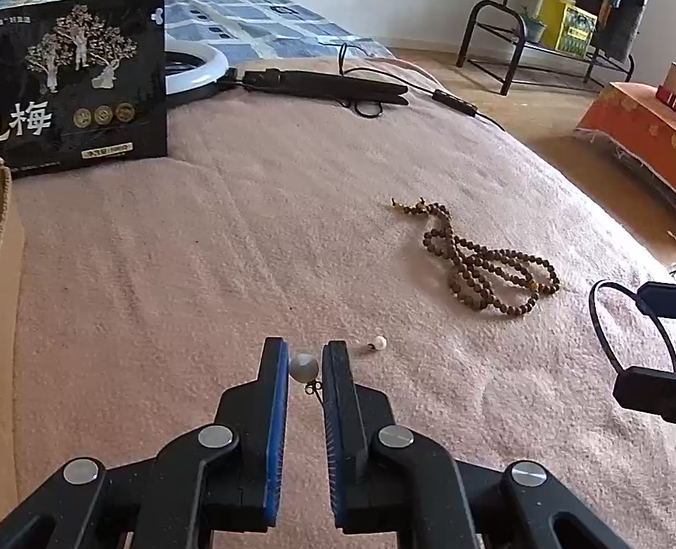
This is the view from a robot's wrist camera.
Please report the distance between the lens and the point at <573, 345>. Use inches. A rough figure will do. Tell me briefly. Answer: Measured from the camera, the point at <573, 345> is 12in away.
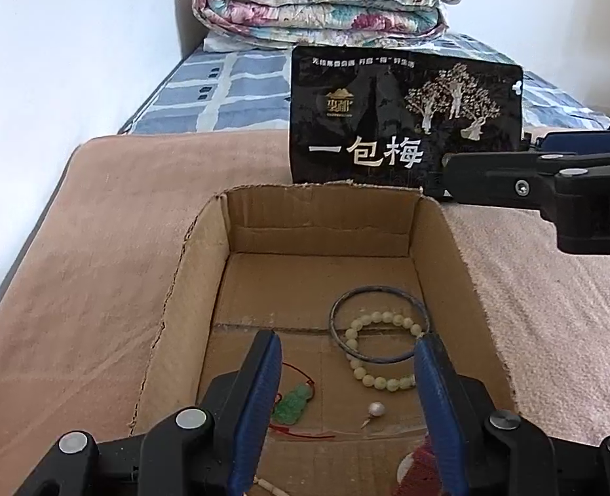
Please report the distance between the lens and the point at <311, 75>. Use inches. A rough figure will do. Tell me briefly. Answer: Measured from the camera, the point at <311, 75> is 14in away.
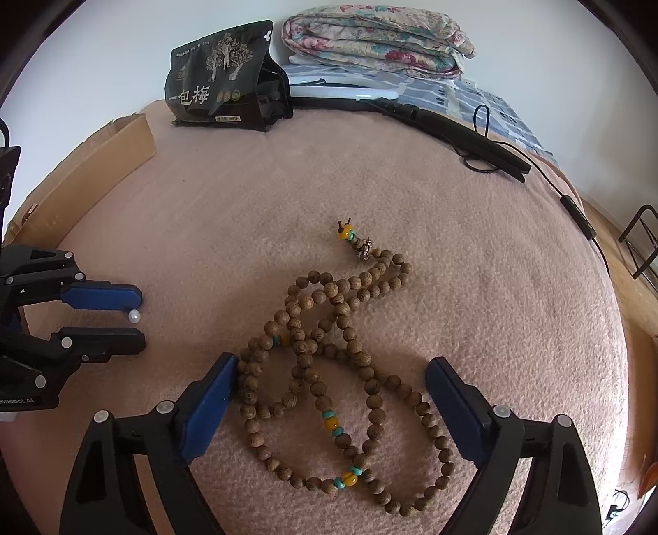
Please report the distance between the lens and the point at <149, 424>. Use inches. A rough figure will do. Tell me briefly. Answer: Measured from the camera, the point at <149, 424> is 2in away.
